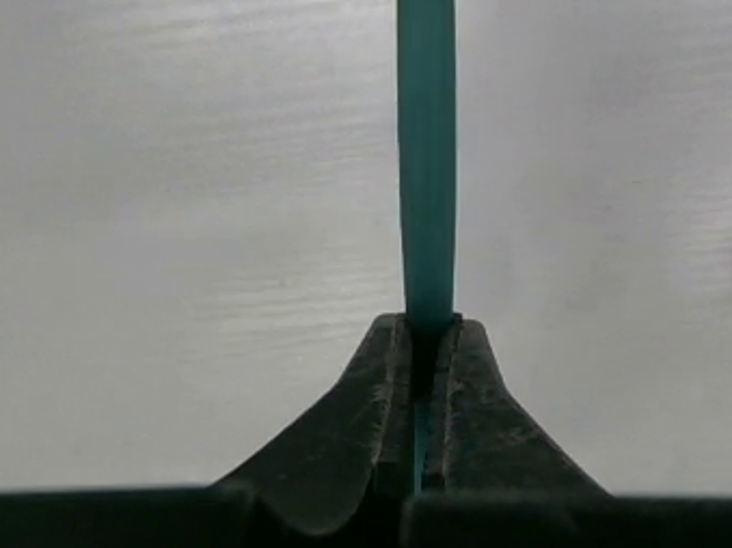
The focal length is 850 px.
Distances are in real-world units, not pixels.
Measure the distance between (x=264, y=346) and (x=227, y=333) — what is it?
1.1 cm

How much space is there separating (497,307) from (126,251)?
106mm

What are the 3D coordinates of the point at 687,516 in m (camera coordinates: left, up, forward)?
(-0.012, -0.009, 0.032)

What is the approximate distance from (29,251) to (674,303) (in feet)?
0.602

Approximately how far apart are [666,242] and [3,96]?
0.183 metres

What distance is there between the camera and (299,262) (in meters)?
0.242

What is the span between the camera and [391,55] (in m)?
0.216

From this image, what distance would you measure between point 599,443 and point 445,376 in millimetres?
160

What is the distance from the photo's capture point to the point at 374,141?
226 mm

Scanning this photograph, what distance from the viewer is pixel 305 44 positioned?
218 mm

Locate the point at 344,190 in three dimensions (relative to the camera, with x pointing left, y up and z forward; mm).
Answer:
(6, 23, 232)

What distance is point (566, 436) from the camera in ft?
0.825

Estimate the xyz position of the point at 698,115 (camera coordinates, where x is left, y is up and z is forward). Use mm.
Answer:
(-87, 41, 211)

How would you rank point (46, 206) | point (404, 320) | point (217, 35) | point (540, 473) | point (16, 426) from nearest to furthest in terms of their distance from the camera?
point (540, 473) < point (404, 320) < point (217, 35) < point (46, 206) < point (16, 426)

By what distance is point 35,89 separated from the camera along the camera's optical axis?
23.3 centimetres

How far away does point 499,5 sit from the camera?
0.683 ft

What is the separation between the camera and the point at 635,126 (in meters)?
0.215

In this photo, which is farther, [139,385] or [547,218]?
[139,385]

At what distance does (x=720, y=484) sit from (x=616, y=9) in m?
0.147

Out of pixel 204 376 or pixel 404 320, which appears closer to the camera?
pixel 404 320

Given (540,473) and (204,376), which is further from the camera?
(204,376)

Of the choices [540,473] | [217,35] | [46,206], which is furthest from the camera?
[46,206]

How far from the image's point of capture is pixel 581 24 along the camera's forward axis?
0.207 metres
